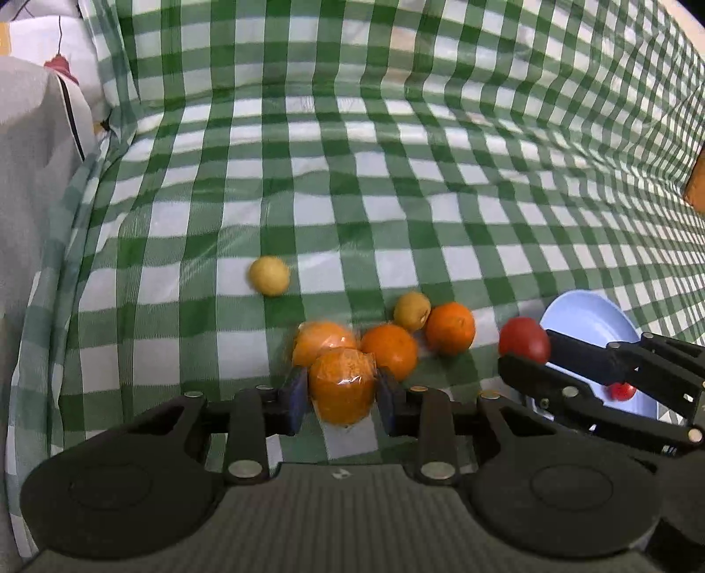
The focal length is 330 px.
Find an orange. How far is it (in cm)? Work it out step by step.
Location: (392, 349)
Edge pixels: (369, 330), (414, 367)
Size in pixels = sqrt((414 - 369)^2 + (367 - 330)^2) = 58 px
Real size: about 3.7 cm
Distance = focal length * real size / size in pixels = 330 * 3.7 / 58 = 21.1 cm
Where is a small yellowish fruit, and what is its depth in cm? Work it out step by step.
Location: (268, 273)
Edge pixels: (248, 276), (289, 276)
Size in pixels = 289 - 248 = 41 px
Real size: about 2.8 cm
Distance = focal length * real size / size in pixels = 330 * 2.8 / 41 = 22.5 cm
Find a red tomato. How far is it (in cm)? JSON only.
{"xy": [522, 337], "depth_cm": 15.3}
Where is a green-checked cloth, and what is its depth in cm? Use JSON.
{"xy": [495, 158], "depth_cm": 35.2}
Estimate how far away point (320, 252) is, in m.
0.247
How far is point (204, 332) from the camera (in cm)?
20.1
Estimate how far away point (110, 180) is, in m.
0.249
